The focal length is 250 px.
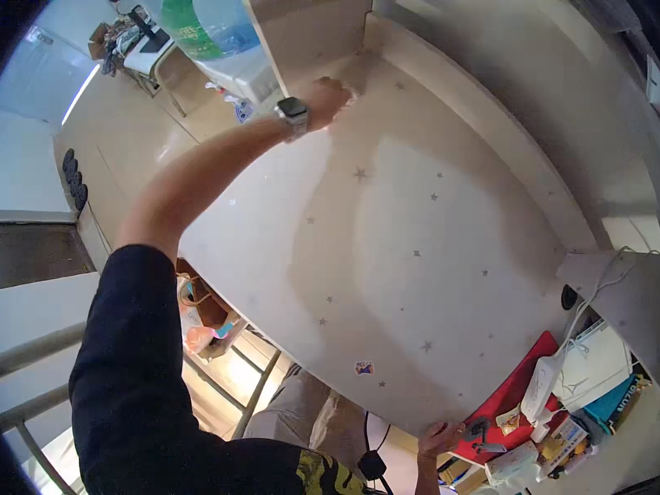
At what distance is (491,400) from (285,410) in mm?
545

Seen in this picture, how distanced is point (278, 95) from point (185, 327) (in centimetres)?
61.8

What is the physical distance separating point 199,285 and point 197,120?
1.552m

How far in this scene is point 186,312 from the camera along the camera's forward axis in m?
0.621

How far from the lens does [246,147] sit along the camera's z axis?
273 mm

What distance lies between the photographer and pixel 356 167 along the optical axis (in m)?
0.427

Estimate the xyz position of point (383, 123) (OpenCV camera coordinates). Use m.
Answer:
(0.093, -0.227, 0.418)

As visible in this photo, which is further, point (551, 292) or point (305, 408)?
point (305, 408)

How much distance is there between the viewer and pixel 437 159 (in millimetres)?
417

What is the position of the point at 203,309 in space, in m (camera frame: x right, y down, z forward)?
(-0.271, 0.127, 0.479)

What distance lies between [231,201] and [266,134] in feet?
0.659

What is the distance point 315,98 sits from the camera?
0.344 meters

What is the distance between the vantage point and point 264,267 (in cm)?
44.8

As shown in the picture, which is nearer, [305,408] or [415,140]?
[415,140]

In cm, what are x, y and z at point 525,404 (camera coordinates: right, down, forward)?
(49.4, 40.2, 41.0)

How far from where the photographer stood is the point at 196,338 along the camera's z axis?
0.598 meters

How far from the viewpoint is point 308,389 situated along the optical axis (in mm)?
776

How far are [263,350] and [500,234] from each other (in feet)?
3.971

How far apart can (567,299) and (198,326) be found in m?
0.953

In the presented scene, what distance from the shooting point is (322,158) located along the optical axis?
429 mm
